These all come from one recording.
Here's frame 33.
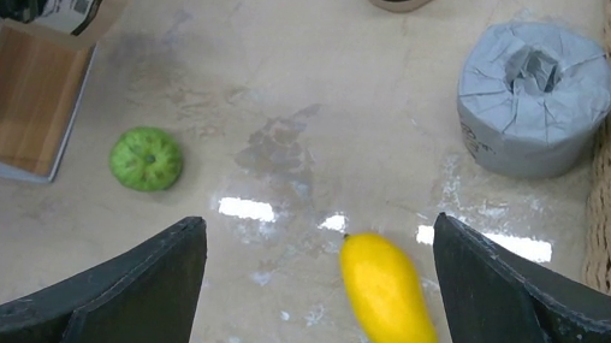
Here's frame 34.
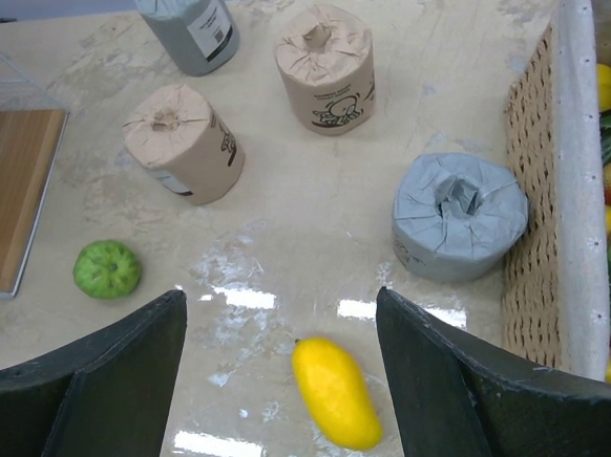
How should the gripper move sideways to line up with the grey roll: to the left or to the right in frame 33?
right
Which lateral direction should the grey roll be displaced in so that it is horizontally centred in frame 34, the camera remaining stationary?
left
